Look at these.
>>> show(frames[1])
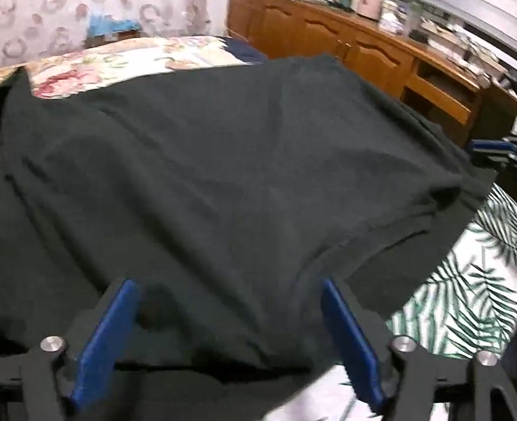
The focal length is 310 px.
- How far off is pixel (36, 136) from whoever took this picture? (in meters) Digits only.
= 0.183
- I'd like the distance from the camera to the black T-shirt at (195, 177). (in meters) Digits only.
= 0.234
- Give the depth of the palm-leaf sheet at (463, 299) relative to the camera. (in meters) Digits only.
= 0.193
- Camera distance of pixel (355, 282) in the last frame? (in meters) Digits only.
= 0.192
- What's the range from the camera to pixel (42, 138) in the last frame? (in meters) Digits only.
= 0.184
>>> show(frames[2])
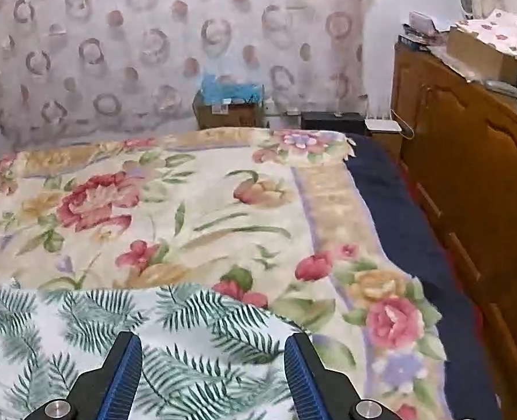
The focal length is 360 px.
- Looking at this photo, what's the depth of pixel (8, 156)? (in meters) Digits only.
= 1.147
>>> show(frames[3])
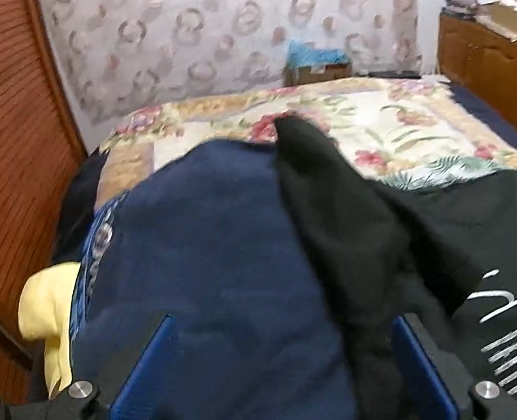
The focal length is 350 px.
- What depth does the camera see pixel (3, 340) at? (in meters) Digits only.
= 0.528
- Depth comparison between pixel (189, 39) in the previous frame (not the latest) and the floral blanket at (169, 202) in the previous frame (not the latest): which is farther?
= pixel (189, 39) in the previous frame (not the latest)
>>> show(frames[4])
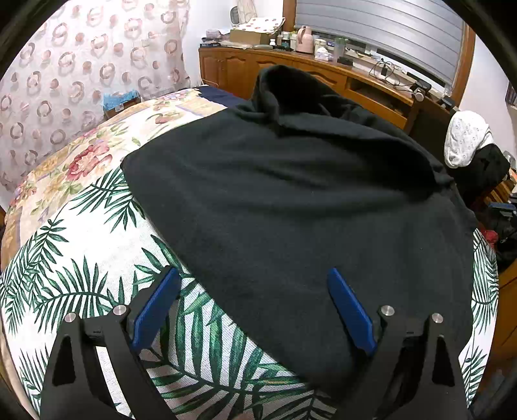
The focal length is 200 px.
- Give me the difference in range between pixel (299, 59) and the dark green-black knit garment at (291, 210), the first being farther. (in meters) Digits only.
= 0.801
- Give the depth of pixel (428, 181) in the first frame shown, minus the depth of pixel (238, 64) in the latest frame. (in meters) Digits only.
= -0.994
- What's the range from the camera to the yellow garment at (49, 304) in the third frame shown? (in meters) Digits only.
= 0.361
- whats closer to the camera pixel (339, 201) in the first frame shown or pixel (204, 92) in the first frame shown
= pixel (339, 201) in the first frame shown
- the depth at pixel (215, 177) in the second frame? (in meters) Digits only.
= 1.001
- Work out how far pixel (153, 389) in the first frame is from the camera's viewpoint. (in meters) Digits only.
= 0.123
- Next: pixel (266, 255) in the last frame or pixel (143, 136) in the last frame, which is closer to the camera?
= pixel (266, 255) in the last frame
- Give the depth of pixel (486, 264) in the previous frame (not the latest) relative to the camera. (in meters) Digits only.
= 0.263
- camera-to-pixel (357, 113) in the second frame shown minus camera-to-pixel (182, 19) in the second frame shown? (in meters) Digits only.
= 0.281
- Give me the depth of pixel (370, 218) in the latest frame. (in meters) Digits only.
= 0.141
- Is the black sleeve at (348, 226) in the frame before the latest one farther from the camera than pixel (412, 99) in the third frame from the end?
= nope
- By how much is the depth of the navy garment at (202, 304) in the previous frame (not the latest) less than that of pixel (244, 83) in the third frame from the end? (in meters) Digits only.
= 1.578
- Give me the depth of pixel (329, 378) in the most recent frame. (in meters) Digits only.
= 0.076
